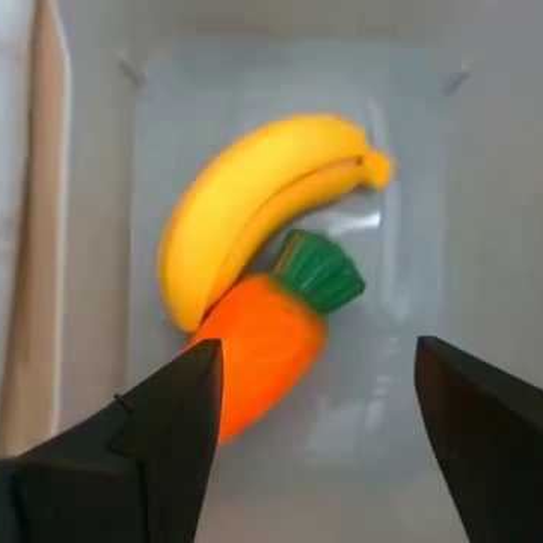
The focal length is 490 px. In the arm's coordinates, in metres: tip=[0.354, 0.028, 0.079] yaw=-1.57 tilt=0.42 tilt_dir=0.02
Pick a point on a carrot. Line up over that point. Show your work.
Carrot: pixel (266, 319)
Going straight down, the gripper lands at: (306, 342)
Gap right in the picture ≈ -0.012 m
Gap up in the picture ≈ 0.007 m
Picture right, in the arm's axes = (cos(yaw), sin(yaw)) = (cos(-1.57), sin(-1.57)) = (0.001, -1.000)
Picture up, in the arm's axes = (-sin(yaw), cos(yaw)) = (1.000, 0.001)
Move = gap right × picture right + gap up × picture up = -0.012 × (0.001, -1.000) + 0.007 × (1.000, 0.001) = (0.007, 0.012) m
Target = tip + move = (0.354, 0.028) + (0.007, 0.012) = (0.361, 0.040) m
Length of the move = √(0.007² + 0.012²) = 0.014 m
Lined up before the move (within 0.02 m)? 0.014 < 0.02, so yes
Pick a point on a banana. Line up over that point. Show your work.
Banana: pixel (293, 166)
Going straight down, the gripper lands at: (306, 342)
Gap right in the picture ≈ -0.004 m
Gap up in the picture ≈ 0.058 m
Picture right, in the arm's axes = (cos(yaw), sin(yaw)) = (cos(-1.57), sin(-1.57)) = (0.001, -1.000)
Picture up, in the arm's axes = (-sin(yaw), cos(yaw)) = (1.000, 0.001)
Move = gap right × picture right + gap up × picture up = -0.004 × (0.001, -1.000) + 0.058 × (1.000, 0.001) = (0.058, 0.004) m
Target = tip + move = (0.354, 0.028) + (0.058, 0.004) = (0.412, 0.032) m
Length of the move = √(0.058² + 0.004²) = 0.058 m
Lined up before the move (within 0.02 m)? 0.058 ≥ 0.02, so no
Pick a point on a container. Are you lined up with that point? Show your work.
Container: pixel (460, 76)
Going straight down, the gripper lands at: (306, 342)
Gap right in the picture ≈ 0.066 m
Gap up in the picture ≈ 0.105 m
Picture right, in the arm's axes = (cos(yaw), sin(yaw)) = (cos(-1.57), sin(-1.57)) = (0.001, -1.000)
Picture up, in the arm's axes = (-sin(yaw), cos(yaw)) = (1.000, 0.001)
Move = gap right × picture right + gap up × picture up = 0.066 × (0.001, -1.000) + 0.105 × (1.000, 0.001) = (0.105, -0.066) m
Target = tip + move = (0.354, 0.028) + (0.105, -0.066) = (0.459, -0.038) m
Length of the move = √(0.105² + (-0.066)²) = 0.124 m
Lined up (within 0.02 m)? 0.124 ≥ 0.02, so no
